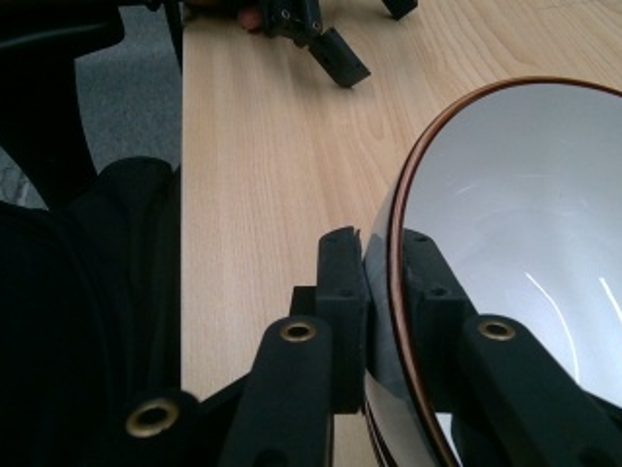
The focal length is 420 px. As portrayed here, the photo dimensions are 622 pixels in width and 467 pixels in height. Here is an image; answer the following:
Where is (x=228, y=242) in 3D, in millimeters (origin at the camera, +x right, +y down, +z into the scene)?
(-45, 5, 235)

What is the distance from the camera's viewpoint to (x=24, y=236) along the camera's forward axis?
0.815ft

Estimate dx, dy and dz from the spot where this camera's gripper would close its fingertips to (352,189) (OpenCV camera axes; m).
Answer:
(0.008, -0.032, 0.137)

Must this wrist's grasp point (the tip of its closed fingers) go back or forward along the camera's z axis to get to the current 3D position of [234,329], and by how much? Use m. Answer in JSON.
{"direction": "forward", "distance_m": 0.097}

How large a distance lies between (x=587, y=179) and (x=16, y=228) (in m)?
0.300

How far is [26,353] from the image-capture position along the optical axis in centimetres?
19.8

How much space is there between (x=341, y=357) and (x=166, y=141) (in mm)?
1278

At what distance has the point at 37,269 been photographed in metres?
0.230

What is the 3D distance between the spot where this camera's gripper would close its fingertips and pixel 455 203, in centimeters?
4.4

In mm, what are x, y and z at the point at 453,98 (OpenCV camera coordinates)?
(99, -93, 284)

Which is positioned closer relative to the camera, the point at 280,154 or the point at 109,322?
the point at 109,322

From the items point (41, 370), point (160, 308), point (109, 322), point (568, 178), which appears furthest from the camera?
point (160, 308)

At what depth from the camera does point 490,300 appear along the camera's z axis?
158 mm

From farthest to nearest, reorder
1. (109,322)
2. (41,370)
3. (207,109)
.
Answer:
(207,109), (109,322), (41,370)

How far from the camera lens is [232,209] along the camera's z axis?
248mm

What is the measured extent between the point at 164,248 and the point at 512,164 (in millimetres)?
234

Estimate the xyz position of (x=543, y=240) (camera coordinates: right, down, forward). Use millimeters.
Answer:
(85, 3, 149)

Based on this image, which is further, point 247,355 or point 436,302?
point 247,355

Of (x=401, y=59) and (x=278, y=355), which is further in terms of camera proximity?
(x=401, y=59)

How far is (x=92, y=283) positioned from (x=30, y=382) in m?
0.069

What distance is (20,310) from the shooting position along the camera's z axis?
20.6 centimetres

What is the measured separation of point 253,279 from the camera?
0.729 ft

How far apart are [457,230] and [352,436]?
0.326 ft

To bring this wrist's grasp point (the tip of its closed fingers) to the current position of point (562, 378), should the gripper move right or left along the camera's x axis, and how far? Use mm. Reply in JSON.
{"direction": "right", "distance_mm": 16}

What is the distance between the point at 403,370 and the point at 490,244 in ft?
0.328

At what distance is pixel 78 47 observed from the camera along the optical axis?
1.161 ft

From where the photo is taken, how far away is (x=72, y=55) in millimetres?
358
